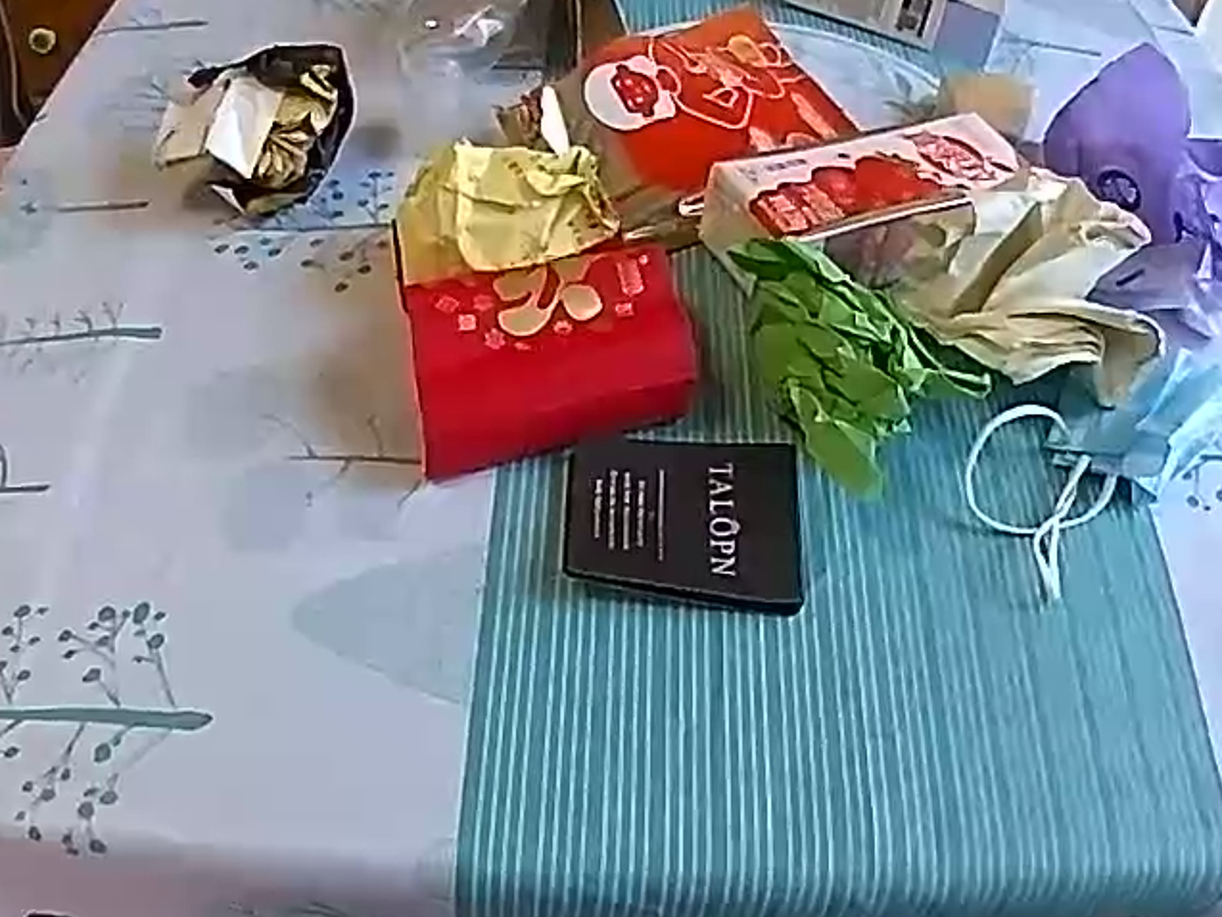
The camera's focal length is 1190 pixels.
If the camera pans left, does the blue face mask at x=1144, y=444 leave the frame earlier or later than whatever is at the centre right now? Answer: earlier
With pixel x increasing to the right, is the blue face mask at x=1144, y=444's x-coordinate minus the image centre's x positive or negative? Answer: positive
